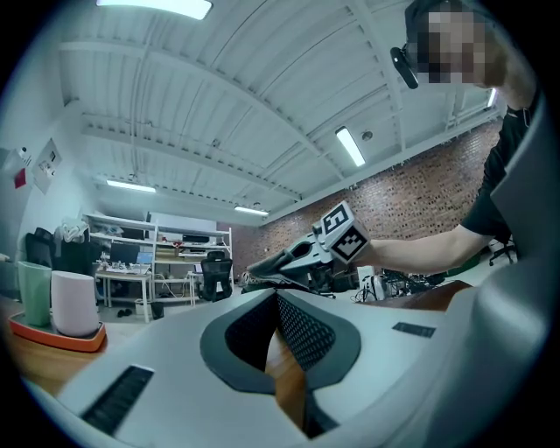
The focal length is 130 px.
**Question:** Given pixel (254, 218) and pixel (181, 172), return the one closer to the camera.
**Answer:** Pixel (181, 172)

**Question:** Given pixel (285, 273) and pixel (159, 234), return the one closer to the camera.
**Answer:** Pixel (285, 273)

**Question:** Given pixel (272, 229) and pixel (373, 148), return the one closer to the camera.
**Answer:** Pixel (373, 148)

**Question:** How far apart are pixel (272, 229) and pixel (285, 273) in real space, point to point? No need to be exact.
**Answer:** 5.0 m

